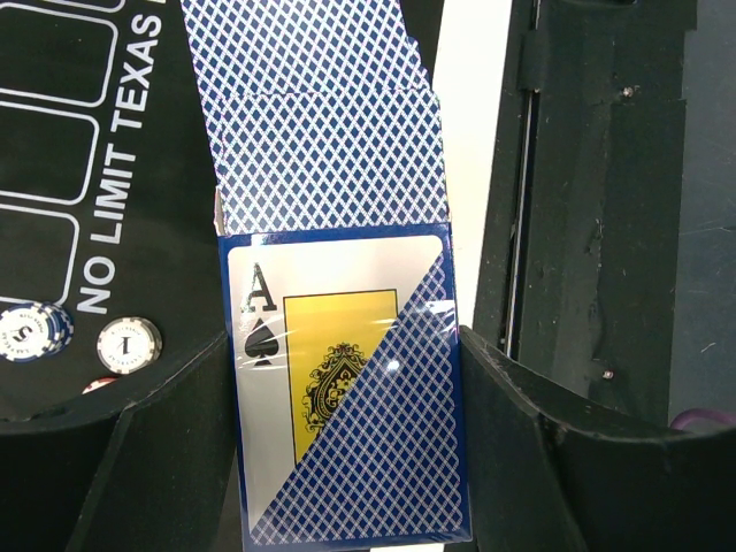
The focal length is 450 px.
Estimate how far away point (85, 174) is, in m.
0.34
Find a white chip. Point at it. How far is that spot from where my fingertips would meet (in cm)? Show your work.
Where the fingertips would meet: pixel (350, 333), depth ≈ 14.9 cm
White chip: pixel (129, 347), depth ≈ 32.2 cm
Ahead = object depth - fingertip depth = 32.2 - 14.9 = 17.3 cm
Right of the fingertips ≈ -16.4 cm
Down from the fingertips ≈ 3.1 cm
Distance = sqrt(ahead^2 + right^2 + down^2) = sqrt(17.3^2 + (-16.4)^2 + 3.1^2) = 24.0 cm
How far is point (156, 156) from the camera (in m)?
0.35
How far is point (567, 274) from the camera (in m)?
0.37
